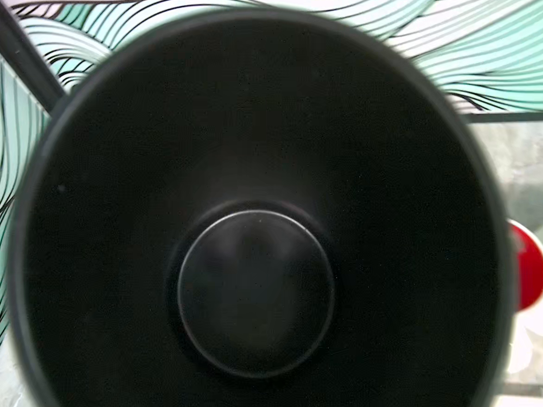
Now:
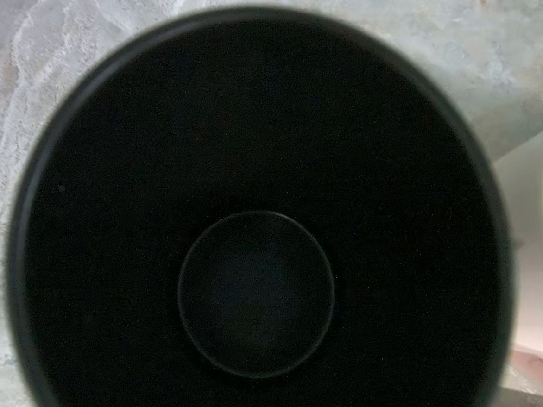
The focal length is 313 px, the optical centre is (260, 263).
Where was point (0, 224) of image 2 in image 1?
hidden
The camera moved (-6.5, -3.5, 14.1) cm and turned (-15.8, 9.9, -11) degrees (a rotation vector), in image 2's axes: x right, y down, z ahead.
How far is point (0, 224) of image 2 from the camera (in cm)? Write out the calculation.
Same point in image 1: hidden, so can't triangulate
Estimated depth ≈ 17.0 cm
